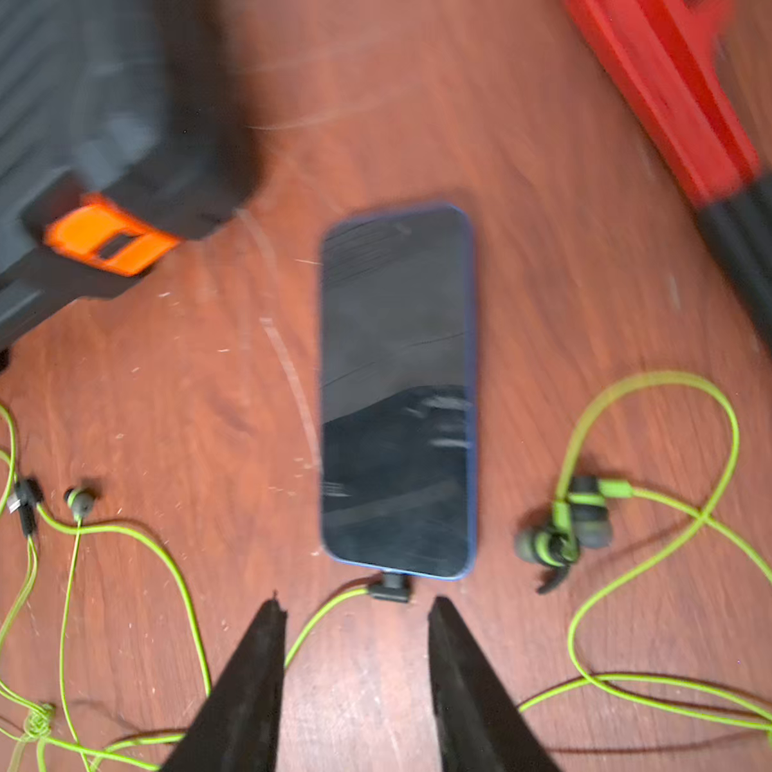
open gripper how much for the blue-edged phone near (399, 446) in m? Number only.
0.071
